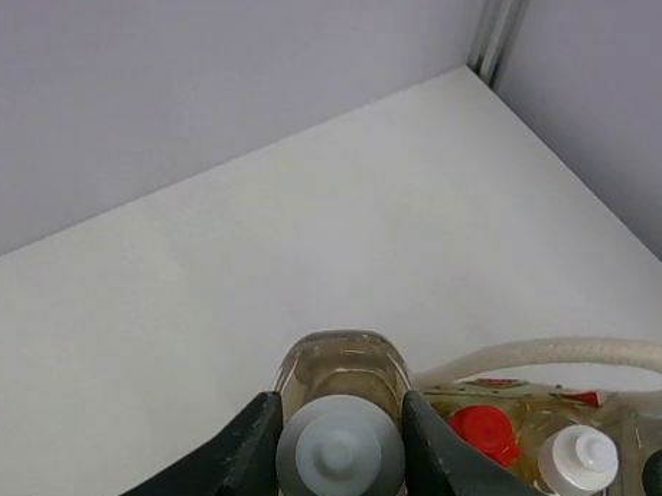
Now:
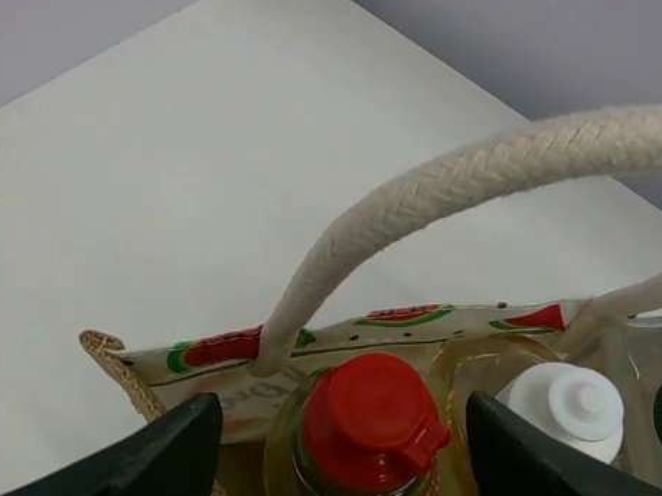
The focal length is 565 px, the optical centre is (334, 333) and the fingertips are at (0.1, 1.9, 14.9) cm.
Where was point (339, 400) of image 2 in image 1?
[467, 426]
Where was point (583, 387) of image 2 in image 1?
[596, 442]
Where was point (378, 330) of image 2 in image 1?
[479, 388]
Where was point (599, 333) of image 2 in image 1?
[620, 415]
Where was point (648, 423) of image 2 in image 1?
[638, 474]
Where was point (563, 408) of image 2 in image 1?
[583, 452]
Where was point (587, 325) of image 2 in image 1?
[613, 407]
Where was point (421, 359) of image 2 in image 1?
[505, 408]
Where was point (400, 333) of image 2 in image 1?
[491, 391]
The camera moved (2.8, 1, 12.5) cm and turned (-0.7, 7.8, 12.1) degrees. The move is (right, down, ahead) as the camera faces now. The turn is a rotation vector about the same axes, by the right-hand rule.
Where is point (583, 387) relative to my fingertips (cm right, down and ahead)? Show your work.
Same point in image 1: (596, 442)
Lens distortion: small
Without the rotation = (596, 442) rotated by (0.7, -7.8, -12.1) degrees = (523, 383)
Parallax in x = 523 - 583 = -60 px
Pixels from centre = 523 - 334 = 189 px
Depth = (focal length · move right - pixels from centre · move ahead) / parallax = (565 · 2.8 - 189 · 12.5) / (-60) = (1582 - 2362.5) / (-60) = -780.5 / (-60) = 13.0 cm
Right of the camera = (x - centre x) · depth / focal length = (583 - 334) · 13.0 / 565 = 5.7 cm
Down from the camera = (y - centre y) · depth / focal length = (387 - 333) · 13.0 / 565 = 1.2 cm
Offset = (right, down, depth) - fingertips = (5.7, 1.2, 13.0) - (0.1, 1.9, 14.9) = (5.6, -0.7, -1.9) cm
Between the fingers? no
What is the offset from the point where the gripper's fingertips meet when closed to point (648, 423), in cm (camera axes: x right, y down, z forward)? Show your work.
Same point in image 1: (638, 474)
Lens distortion: small
Without the rotation = (638, 474) rotated by (0.7, -7.8, -12.1) degrees = (565, 403)
Parallax in x = 565 - 648 = -83 px
Pixels from centre = 565 - 334 = 231 px
Depth = (focal length · move right - pixels from centre · move ahead) / parallax = (565 · 2.8 - 231 · 12.5) / (-83) = (1582 - 2887.5) / (-83) = -1305.5 / (-83) = 15.7 cm
Right of the camera = (x - centre x) · depth / focal length = (648 - 334) · 15.7 / 565 = 8.7 cm
Down from the camera = (y - centre y) · depth / focal length = (423 - 333) · 15.7 / 565 = 2.5 cm
Offset = (right, down, depth) - fingertips = (8.7, 2.5, 15.7) - (0.1, 1.9, 14.9) = (8.6, 0.6, 0.8) cm
Between the fingers? no
